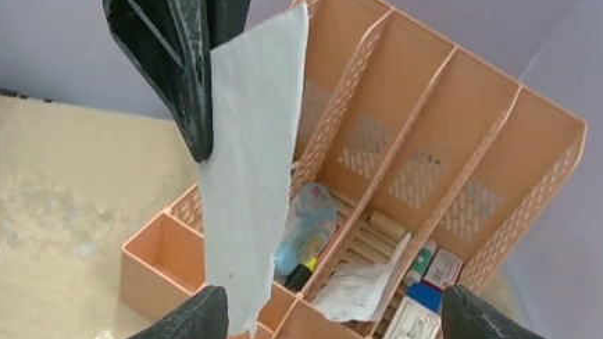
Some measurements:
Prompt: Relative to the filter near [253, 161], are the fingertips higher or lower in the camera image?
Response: lower

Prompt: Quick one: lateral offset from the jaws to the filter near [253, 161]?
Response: left: 2.5 cm

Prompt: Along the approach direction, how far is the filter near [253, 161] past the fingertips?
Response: 4.5 cm

